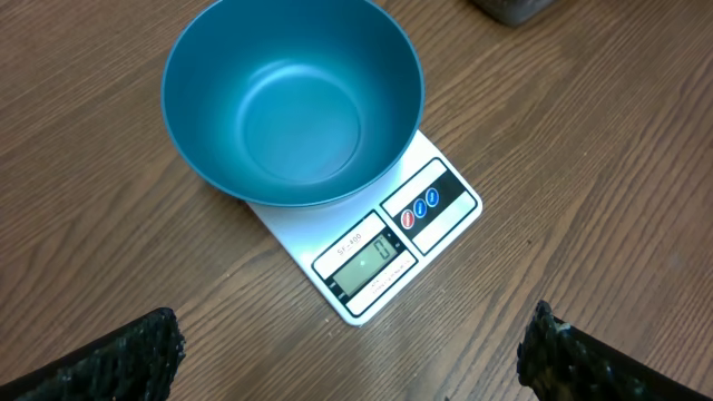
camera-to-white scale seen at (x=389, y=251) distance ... 0.29 m
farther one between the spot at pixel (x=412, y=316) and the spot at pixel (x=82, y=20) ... the spot at pixel (x=82, y=20)
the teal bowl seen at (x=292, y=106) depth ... 0.31 m
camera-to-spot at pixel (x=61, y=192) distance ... 0.30 m
